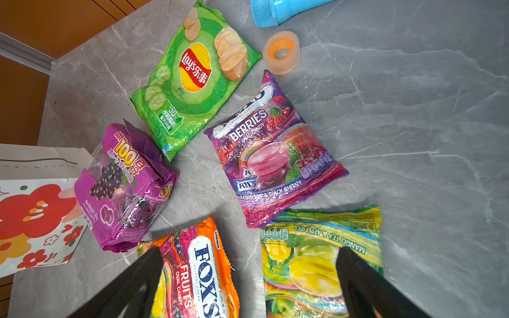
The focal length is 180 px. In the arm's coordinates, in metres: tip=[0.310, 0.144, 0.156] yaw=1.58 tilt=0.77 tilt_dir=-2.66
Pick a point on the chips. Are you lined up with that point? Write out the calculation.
Chips: pixel (192, 77)
Going straight down, the gripper lands at: (291, 220)
Offset right in the image: about -0.160 m
Offset up in the image: about 0.218 m
Image right, in the arm's axes = (cos(yaw), sin(yaw)) = (cos(1.58), sin(1.58)) = (-0.009, 1.000)
Image up, in the arm's axes = (-sin(yaw), cos(yaw)) = (-1.000, -0.009)
Move = offset right * image right + offset up * image up = -0.160 * (-0.009, 1.000) + 0.218 * (-1.000, -0.009) = (-0.217, -0.162) m
New position = tip + move = (0.310, 0.144) + (-0.217, -0.162) = (0.093, -0.018) m
Length of the move = sqrt((-0.217)^2 + (-0.162)^2) = 0.271 m
Lined up (within 0.02 m)? 0.271 >= 0.02, so no
